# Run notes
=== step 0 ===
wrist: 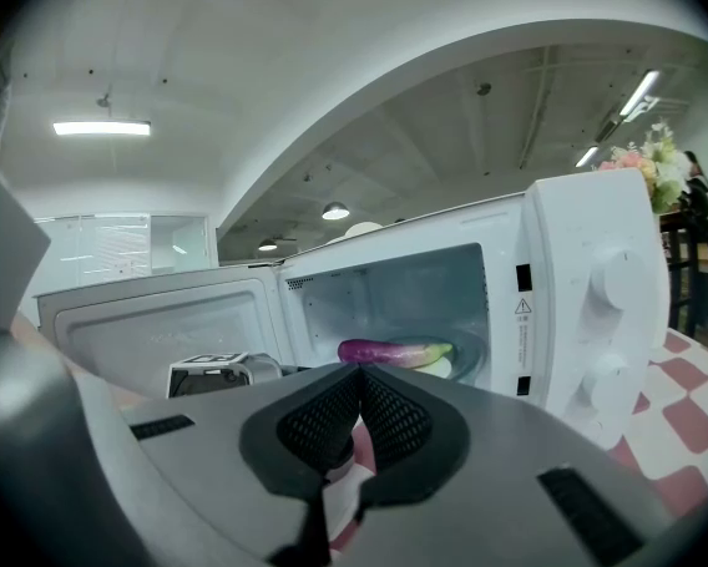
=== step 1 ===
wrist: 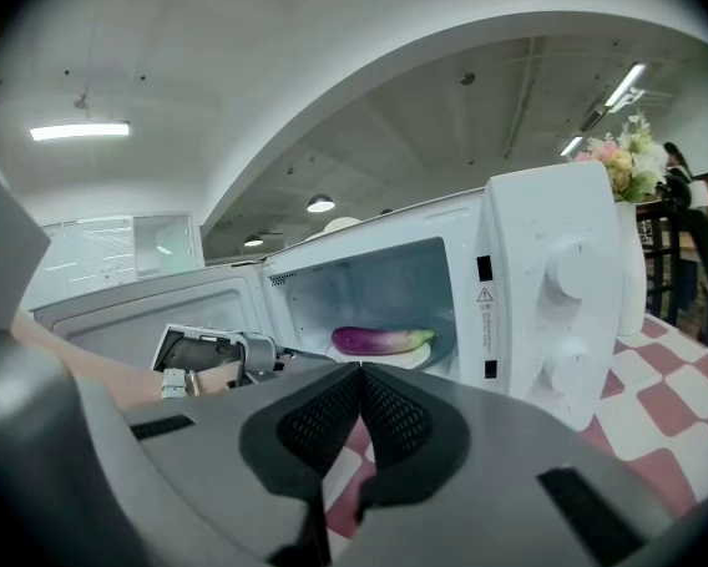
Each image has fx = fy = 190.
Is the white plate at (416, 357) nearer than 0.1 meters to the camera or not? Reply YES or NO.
NO
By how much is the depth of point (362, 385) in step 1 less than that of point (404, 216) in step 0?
4.76 meters
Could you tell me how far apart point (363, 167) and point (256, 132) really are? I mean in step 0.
2.19 meters
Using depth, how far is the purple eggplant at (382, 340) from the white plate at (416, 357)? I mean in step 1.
0.06 meters
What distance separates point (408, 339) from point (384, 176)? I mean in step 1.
4.73 meters
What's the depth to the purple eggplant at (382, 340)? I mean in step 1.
0.28 meters
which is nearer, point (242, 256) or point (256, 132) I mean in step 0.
Point (256, 132)
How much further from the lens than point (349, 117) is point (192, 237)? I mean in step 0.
1.37 meters
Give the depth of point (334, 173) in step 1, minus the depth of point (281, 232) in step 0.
-1.44 meters
